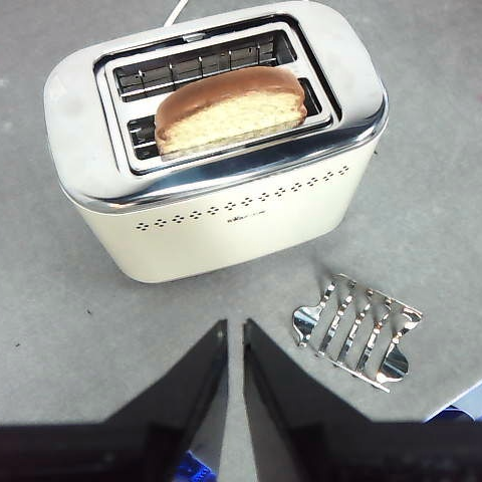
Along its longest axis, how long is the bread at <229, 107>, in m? 0.099 metres or so.
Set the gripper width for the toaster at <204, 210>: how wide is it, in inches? 9.4 inches
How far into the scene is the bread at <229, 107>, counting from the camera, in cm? It's roughly 29.3 centimetres from the lens.
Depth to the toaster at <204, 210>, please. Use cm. It's roughly 32.6 centimetres from the lens.
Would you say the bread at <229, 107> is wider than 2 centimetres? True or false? true
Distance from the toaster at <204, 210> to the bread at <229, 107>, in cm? About 7.4 centimetres, straight-line.
